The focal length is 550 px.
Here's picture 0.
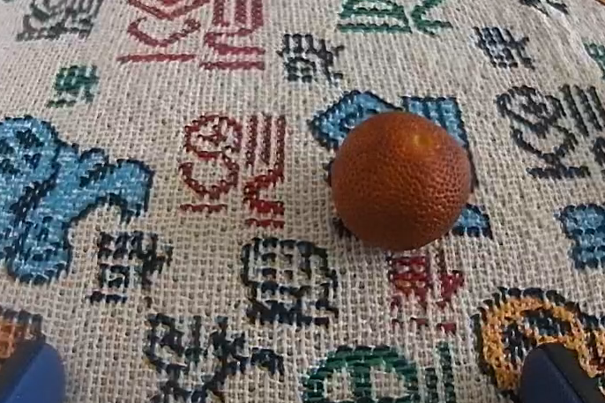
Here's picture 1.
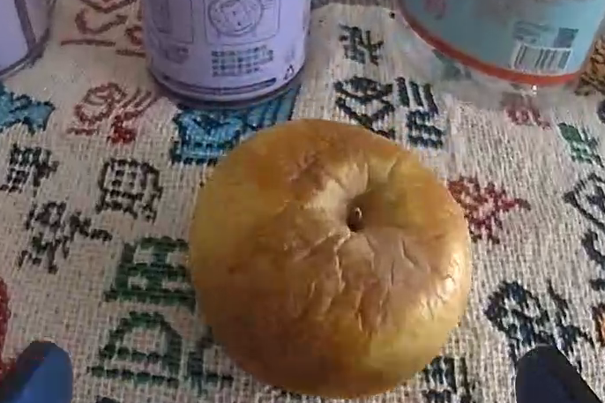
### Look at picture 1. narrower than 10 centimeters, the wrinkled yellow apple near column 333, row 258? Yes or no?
yes

